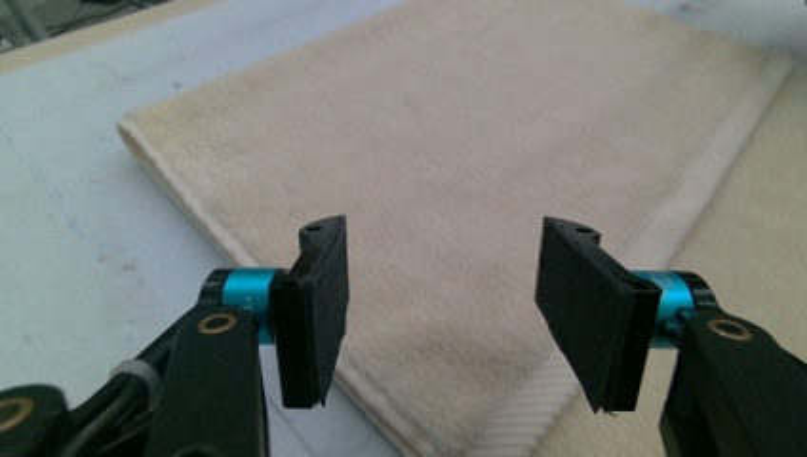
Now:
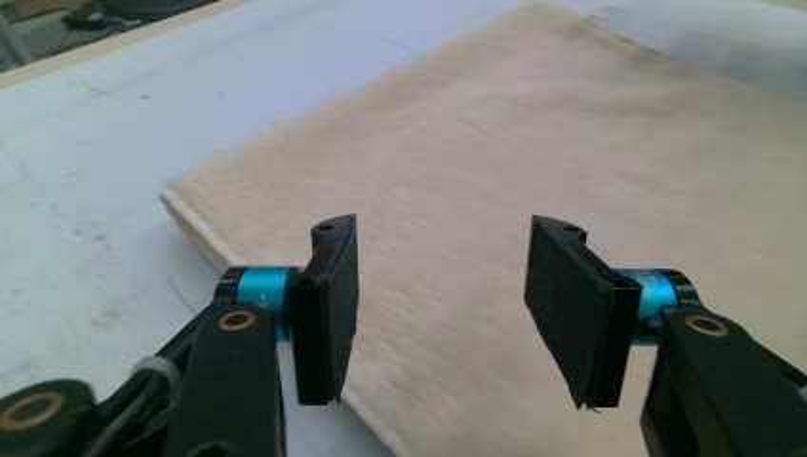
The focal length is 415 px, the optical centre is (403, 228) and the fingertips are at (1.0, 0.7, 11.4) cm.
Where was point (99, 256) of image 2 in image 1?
[128, 290]
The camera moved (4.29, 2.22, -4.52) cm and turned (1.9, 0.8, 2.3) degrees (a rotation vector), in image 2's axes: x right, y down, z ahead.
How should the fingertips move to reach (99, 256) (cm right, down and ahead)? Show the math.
Match in image 1: (128, 290)
Lens distortion: small
With the camera's turn undone = (128, 290) rotated by (-1.9, -0.8, -2.3) degrees = (121, 316)
Parallax in y = 316 - 256 = 60 px
Pixels from centre = 316 - 228 = 88 px
Depth = (focal length · move down - pixels from centre · move ahead) / parallax = (415 · 2.22 - 88 · (-4.52)) / 60 = (921.3 - (-397.76)) / 60 = 1319.06 / 60 = 22.0 cm
Right of the camera ≈ -16.3 cm
Down from the camera ≈ 1.5 cm
From the fingertips = (right, down, depth) - fingertips = (-16.3, 1.5, 22.0) - (1.0, 0.7, 11.4) = (-17.3, 0.8, 10.6) cm
Between the fingers? no
